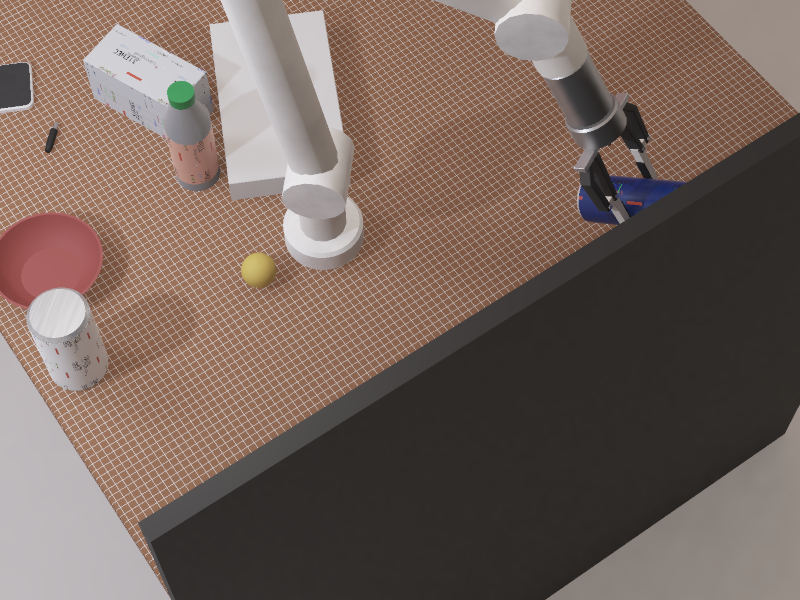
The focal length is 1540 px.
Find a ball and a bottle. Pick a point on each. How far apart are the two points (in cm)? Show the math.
Ball: pixel (258, 270), depth ≈ 172.0 cm
Bottle: pixel (190, 138), depth ≈ 172.2 cm
Difference in the image plane ≈ 16.6 cm
Depth difference = 172.2 - 172.0 = 0.2 cm
Distance = √(difference in the image plane² + depth difference²) = √(16.6² + 0.2²) = 16.6 cm
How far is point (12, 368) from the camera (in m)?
2.435
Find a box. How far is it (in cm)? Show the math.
Pixel: (140, 77)
Edges: (130, 117), (167, 51)
Apparent span = √((167 - 130)² + (117 - 51)²) = 76 px
Real span ≈ 9.5 cm
Distance = focal length × real span / apparent span = 1540 × 9.5 / 76 = 192.5 cm
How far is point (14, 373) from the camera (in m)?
2.431
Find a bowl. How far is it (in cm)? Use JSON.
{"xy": [47, 257], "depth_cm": 176.8}
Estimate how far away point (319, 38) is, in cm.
188.0
